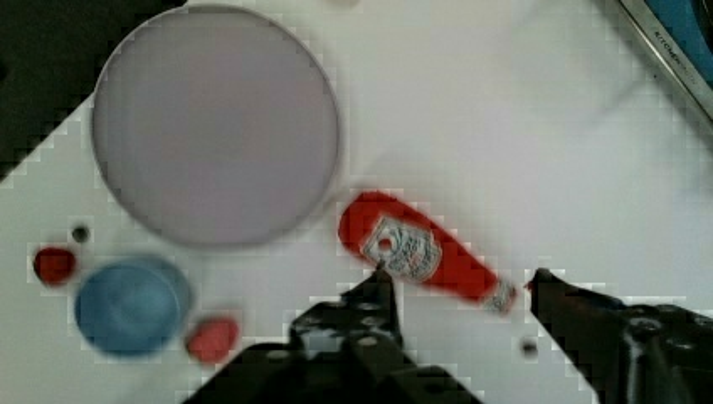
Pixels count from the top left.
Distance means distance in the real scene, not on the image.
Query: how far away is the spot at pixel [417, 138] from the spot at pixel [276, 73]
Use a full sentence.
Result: The segment joining the spot at pixel [276, 73] and the spot at pixel [417, 138] has a length of 16.8cm.
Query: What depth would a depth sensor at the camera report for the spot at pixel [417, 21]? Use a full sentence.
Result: The camera sees the spot at pixel [417, 21] at a depth of 56.1cm.
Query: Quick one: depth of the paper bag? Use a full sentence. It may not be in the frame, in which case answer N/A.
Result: N/A
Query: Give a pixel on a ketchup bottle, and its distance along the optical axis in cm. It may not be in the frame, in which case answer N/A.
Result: [421, 256], 50.9cm
